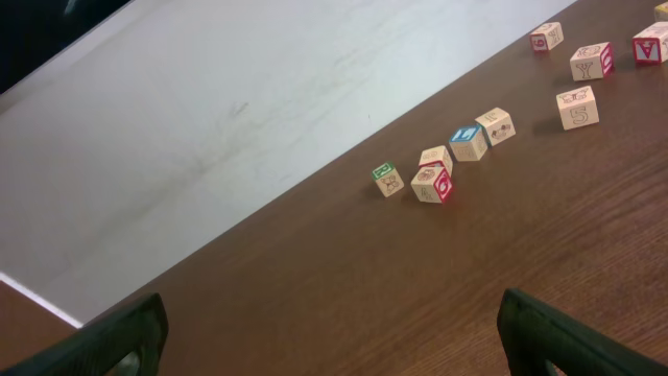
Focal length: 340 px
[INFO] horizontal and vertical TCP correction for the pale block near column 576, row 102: Right 24.5 centimetres, up 0.1 centimetres
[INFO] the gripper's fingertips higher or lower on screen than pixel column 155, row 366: Higher
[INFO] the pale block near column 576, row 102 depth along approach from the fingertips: 27.3 centimetres
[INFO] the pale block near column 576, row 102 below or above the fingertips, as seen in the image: Above
